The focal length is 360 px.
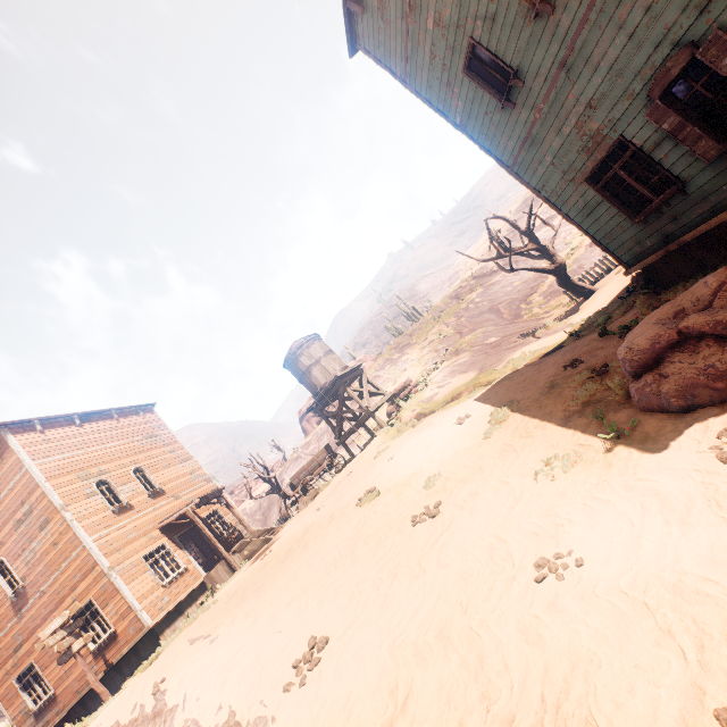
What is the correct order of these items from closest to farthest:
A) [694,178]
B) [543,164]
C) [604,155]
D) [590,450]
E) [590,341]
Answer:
[590,450]
[694,178]
[604,155]
[543,164]
[590,341]

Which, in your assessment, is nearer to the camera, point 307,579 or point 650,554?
point 650,554

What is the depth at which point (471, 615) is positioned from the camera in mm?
4207

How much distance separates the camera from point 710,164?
6.23 metres

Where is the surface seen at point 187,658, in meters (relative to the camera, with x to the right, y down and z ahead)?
(-3.69, 6.21, 7.65)

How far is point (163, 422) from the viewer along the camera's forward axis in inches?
888

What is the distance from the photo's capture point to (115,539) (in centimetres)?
1497

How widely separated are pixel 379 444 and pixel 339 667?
1157 cm

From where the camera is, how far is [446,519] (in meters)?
6.50

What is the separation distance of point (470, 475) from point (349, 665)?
3.92 m

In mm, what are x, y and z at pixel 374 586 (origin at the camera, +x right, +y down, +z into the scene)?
(184, 3809, 6203)

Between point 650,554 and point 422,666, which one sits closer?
point 650,554

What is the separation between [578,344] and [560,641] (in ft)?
31.0

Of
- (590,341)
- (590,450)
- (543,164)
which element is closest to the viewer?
(590,450)

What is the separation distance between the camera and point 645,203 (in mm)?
9336

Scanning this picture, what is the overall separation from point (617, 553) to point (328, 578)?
5.77 metres

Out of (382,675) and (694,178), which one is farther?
(694,178)

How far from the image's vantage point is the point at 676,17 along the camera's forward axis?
17.1ft

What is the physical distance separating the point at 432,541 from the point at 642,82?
8508 millimetres

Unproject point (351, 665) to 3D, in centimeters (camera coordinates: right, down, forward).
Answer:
(-16, 403, 485)

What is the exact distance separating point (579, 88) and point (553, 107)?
71 cm

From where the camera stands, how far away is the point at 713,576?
2.82 metres

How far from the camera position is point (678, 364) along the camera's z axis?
4.79 metres
